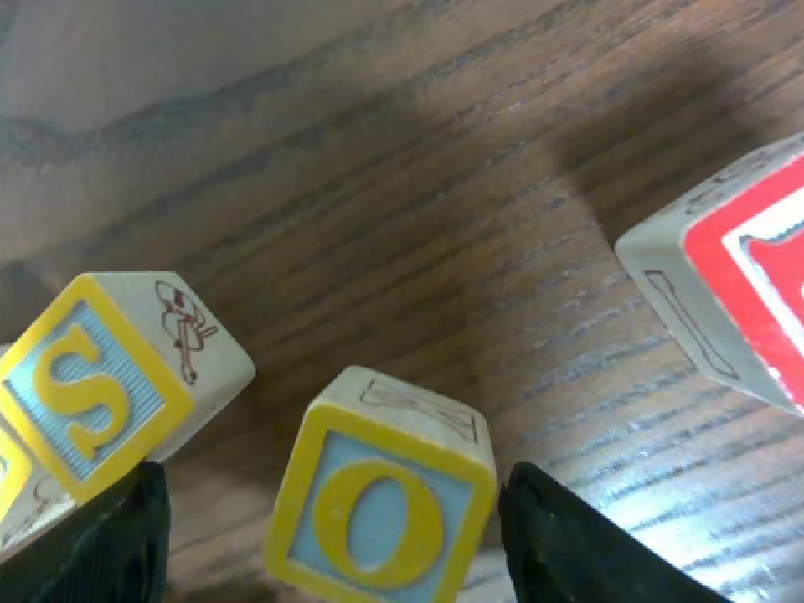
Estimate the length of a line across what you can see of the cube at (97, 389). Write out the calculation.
Actual size ≈ 4.0 cm
Edges: (31, 448), (198, 299)
Size in pixels = √((198 − 31)² + (448 − 299)²) = 224 px
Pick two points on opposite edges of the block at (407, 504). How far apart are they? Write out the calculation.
Actual size ≈ 3.0 cm
Edges: (288, 463), (481, 530)
Size in pixels = √((481 − 288)² + (530 − 463)²) = 204 px
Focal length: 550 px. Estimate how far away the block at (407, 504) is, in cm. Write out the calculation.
Depth = focal length × actual size / size in pixels = 550 × 3.0 / 204 = 8.1 cm
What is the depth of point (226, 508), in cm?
11.9
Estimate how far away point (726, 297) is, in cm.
7.0
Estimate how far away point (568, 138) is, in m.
0.10
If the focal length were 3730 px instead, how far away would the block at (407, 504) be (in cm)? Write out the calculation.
Depth = focal length × actual size / size in pixels = 3730 × 3.0 / 204 = 54.9 cm
